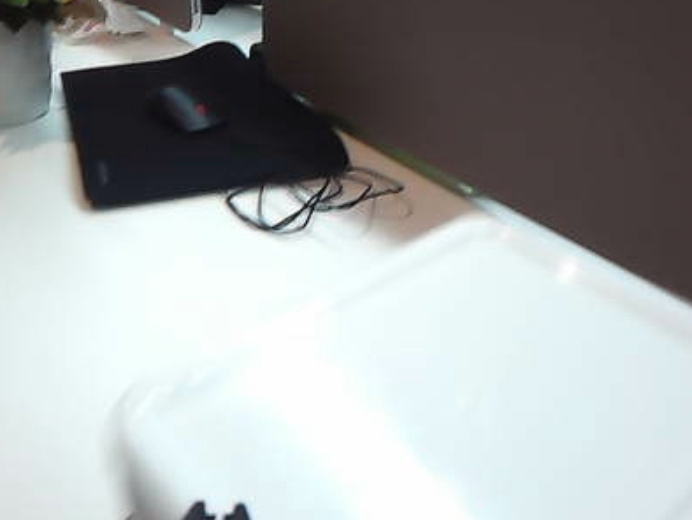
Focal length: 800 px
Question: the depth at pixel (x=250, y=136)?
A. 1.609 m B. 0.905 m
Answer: B

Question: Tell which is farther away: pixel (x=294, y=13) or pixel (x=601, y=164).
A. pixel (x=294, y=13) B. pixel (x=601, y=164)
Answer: A

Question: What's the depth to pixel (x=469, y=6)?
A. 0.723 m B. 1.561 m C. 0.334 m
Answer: A

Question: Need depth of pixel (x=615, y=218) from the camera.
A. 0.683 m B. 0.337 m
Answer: A

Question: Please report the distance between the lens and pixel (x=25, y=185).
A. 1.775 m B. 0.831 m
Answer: B

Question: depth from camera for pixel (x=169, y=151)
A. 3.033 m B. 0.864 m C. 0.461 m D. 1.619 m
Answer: B

